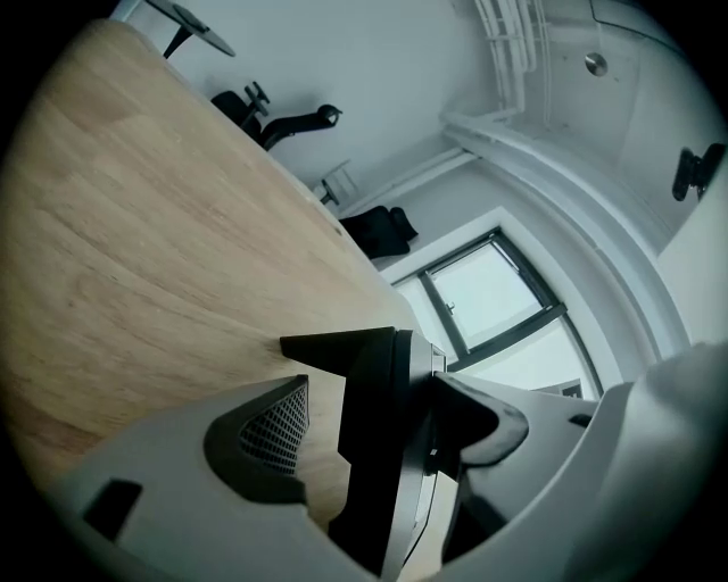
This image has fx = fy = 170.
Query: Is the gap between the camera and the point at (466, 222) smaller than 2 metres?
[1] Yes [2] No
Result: 1
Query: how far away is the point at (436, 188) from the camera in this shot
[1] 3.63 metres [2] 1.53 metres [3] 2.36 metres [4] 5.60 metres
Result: 2
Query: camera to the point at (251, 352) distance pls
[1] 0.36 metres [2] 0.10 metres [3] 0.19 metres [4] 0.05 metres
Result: 2
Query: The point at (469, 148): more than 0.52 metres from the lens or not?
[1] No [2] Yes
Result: 2
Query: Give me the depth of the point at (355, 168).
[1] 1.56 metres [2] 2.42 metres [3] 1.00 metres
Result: 1
